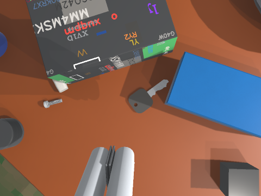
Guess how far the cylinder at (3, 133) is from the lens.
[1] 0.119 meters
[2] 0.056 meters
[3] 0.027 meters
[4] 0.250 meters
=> 4
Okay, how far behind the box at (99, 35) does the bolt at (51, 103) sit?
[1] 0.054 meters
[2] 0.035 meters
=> 1
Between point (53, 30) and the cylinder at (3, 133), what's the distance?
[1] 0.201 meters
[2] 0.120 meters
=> 2
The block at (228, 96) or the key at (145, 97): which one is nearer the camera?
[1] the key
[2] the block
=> 2
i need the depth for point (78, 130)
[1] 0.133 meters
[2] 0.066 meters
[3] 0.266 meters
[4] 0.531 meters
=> 3
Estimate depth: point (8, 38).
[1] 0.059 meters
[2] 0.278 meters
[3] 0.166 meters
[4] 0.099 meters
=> 2
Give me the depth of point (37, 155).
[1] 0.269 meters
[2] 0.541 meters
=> 1
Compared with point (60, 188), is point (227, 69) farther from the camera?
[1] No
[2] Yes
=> 1
